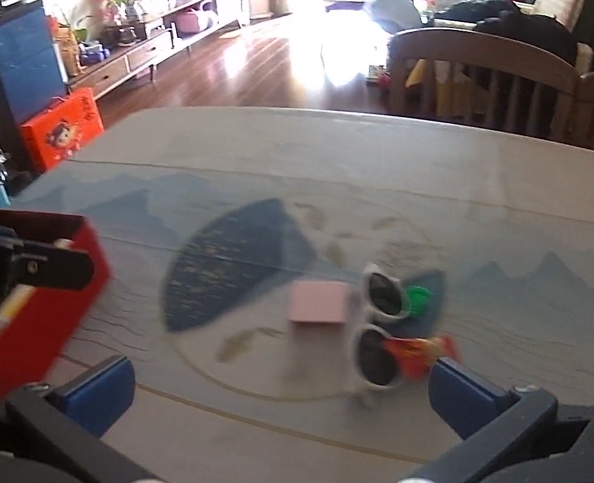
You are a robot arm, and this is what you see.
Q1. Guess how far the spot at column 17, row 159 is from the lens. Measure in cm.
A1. I'd estimate 205.3 cm.

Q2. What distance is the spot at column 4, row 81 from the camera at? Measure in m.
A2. 1.818 m from the camera.

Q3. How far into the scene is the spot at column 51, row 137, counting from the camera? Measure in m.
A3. It's 2.083 m away.

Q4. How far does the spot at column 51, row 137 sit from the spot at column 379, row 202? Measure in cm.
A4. About 217.4 cm apart.

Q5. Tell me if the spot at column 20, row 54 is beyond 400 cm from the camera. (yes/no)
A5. no

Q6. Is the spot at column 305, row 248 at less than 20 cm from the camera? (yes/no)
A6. no

